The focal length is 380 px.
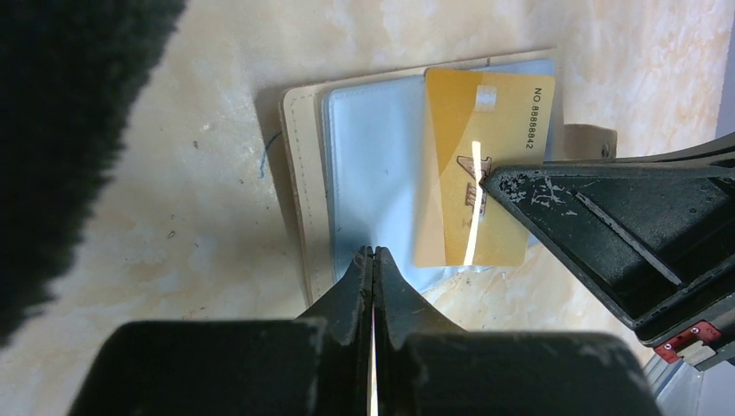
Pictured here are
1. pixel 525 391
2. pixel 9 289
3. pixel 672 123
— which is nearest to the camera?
pixel 525 391

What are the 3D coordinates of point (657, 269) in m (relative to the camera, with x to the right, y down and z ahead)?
(0.108, 0.023, 0.141)

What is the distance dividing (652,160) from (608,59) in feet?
0.363

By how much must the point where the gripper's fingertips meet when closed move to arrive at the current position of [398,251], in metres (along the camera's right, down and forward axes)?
(0.011, 0.000, 0.016)

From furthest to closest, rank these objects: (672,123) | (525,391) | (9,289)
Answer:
(672,123), (9,289), (525,391)

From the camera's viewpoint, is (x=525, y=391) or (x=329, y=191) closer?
(x=525, y=391)

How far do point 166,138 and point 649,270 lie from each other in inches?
7.02

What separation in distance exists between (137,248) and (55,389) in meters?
0.047

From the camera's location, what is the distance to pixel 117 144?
103 mm

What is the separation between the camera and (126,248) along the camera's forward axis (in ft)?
0.362

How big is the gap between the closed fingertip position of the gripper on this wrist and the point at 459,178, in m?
0.052

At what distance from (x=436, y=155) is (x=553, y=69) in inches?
3.70

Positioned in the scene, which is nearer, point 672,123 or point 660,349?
point 660,349

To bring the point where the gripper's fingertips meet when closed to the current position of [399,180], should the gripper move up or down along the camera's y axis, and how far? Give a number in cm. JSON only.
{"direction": "up", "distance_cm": 3.1}

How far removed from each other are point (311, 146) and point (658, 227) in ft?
0.440

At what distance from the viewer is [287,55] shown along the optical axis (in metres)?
0.123

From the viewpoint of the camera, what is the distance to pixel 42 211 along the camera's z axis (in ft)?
0.320

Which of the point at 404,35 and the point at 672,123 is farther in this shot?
the point at 672,123

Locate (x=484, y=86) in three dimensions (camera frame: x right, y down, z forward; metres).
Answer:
(0.046, -0.051, 0.155)

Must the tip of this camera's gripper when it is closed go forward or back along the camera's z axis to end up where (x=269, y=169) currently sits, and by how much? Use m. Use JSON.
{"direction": "back", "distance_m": 0.021}

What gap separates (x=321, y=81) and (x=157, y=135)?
5.5 centimetres

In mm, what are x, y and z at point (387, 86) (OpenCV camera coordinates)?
(5, -46, 141)

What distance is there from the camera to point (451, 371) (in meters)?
0.031

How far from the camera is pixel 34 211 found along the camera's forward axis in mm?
97

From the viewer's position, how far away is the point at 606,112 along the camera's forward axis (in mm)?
241

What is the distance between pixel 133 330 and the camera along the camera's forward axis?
0.034 meters

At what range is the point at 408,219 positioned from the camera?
163 millimetres
